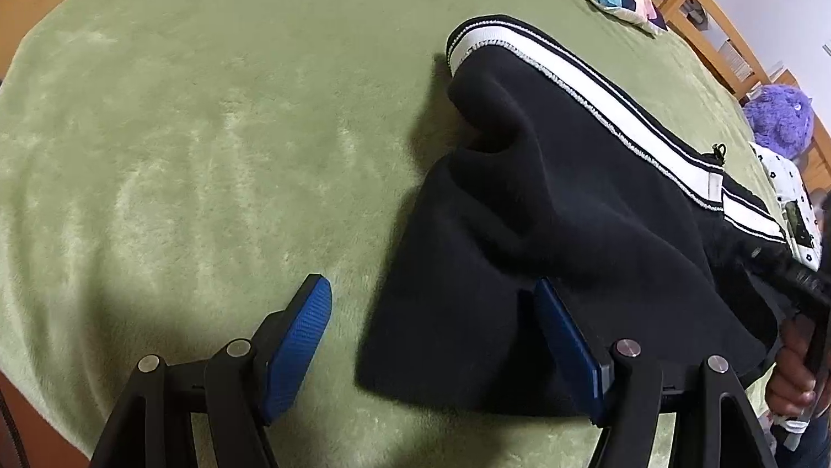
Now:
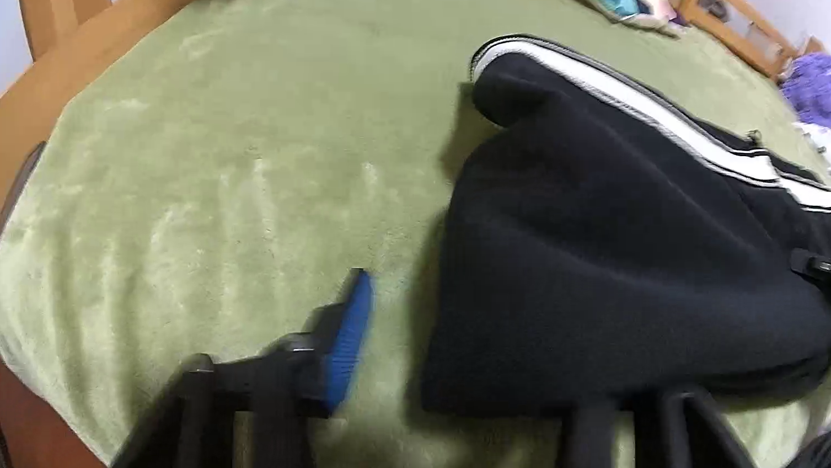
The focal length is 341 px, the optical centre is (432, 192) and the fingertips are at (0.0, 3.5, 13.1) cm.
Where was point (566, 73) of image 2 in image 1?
[542, 66]
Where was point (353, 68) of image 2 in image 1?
[336, 17]
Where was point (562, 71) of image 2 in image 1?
[539, 64]
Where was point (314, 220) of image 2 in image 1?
[291, 189]
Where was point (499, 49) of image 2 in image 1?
[480, 35]
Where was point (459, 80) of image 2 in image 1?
[437, 50]
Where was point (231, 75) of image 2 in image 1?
[208, 10]
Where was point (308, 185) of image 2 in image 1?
[285, 148]
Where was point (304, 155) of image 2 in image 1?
[281, 112]
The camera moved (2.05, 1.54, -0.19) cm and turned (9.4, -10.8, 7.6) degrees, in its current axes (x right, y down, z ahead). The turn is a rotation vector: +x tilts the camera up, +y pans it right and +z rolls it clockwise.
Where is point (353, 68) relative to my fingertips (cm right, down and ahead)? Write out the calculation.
Match in image 1: (336, 17)
Lens distortion: too large to triangulate
Depth ≈ 23.9 cm
Right of the camera ≈ -5.9 cm
Down from the camera ≈ -9.3 cm
Offset = (right, down, depth) − fingertips = (-5.9, -9.3, 23.9) − (0.0, 3.5, 13.1) = (-5.9, -12.8, 10.8) cm
Between the fingers? no
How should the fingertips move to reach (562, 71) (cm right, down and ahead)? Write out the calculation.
Match in image 1: (539, 64)
Lens distortion: too large to triangulate
Depth ≈ 17.8 cm
Right of the camera ≈ 7.5 cm
Down from the camera ≈ -7.0 cm
Offset = (right, down, depth) − fingertips = (7.5, -7.0, 17.8) − (0.0, 3.5, 13.1) = (7.5, -10.5, 4.7) cm
Between the fingers? no
